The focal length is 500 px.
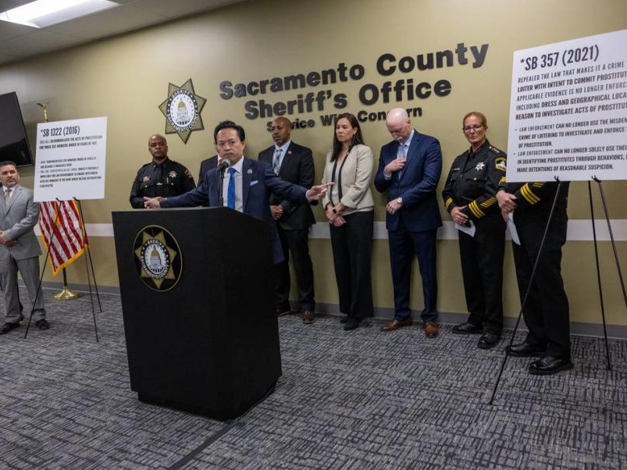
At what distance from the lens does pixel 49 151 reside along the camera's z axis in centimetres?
429

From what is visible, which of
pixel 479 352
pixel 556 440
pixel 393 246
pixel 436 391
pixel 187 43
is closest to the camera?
pixel 556 440

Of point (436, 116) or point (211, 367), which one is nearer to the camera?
point (211, 367)

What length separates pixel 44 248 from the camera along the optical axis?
262 inches

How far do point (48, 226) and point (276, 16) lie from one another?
377 centimetres

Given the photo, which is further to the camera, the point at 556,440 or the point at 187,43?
the point at 187,43

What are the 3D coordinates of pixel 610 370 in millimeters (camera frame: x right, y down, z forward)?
(1781, 810, 2957)

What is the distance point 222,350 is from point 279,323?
1.96m

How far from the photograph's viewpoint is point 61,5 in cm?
489

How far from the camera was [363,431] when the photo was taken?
2.43m

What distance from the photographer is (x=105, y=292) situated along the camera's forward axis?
20.5 ft

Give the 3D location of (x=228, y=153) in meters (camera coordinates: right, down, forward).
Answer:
(-0.56, -0.54, 3.30)

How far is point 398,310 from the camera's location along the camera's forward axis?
4103 millimetres

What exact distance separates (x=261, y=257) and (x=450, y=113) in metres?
2.09

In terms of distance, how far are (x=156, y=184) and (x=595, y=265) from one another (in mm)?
4013

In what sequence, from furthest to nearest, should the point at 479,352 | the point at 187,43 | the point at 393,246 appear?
the point at 187,43
the point at 393,246
the point at 479,352

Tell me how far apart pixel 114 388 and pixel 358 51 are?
3215 mm

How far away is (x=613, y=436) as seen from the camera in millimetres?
2230

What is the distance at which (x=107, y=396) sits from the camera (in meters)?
3.09

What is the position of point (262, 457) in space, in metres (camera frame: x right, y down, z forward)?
(-0.23, 1.00, 2.26)

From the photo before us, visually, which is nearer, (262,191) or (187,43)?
(262,191)

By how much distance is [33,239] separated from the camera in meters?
4.69

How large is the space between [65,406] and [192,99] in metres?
3.34
